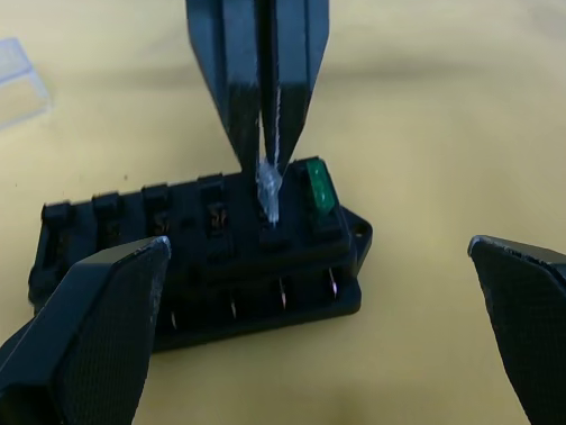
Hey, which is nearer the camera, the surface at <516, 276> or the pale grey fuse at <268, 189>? surface at <516, 276>
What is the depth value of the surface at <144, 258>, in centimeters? 8.5
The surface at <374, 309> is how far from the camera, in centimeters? 13.6
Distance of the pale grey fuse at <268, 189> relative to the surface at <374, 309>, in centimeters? 5.1
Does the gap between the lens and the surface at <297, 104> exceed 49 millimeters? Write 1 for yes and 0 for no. 1
